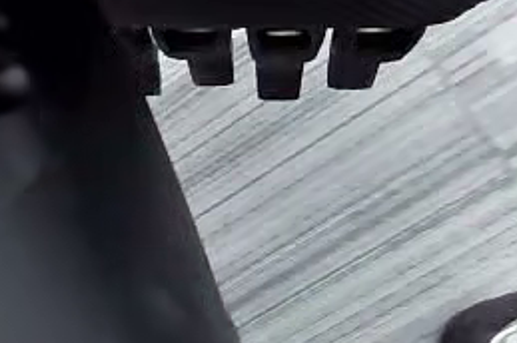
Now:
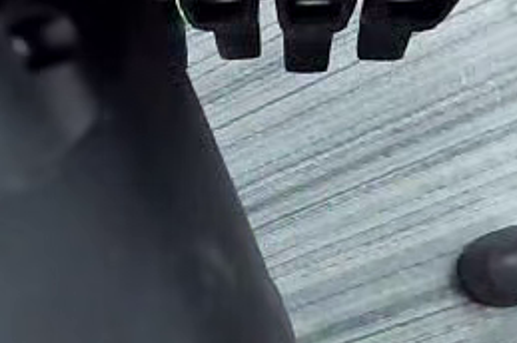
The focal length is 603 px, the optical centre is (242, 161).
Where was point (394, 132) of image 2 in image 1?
[355, 215]
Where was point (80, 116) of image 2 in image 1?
moved
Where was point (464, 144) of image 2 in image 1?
[425, 221]
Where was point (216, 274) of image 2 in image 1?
on the gripper
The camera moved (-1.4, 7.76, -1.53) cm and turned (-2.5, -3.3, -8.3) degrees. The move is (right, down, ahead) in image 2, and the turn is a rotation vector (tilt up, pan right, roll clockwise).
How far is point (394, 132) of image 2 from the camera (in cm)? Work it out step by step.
Same point in image 1: (355, 215)
Lens distortion: small
With the camera's turn undone = (355, 215) rotated by (2.5, 3.3, 8.3) degrees = (384, 208)
Shift in y = 208 - 132 = 76 px
Pixels from centre = 208 - 161 = 47 px
Depth = (focal length * move down - pixels from centre * move ahead) / shift = (603 * 7.76 - 47 * (-1.53)) / 76 = (4679.28 - (-71.91)) / 76 = 4751.19 / 76 = 62.5 cm
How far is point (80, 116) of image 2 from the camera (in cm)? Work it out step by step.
Same point in image 1: it moved, so can't triangulate
Depth by eye ≈ 5.1 cm
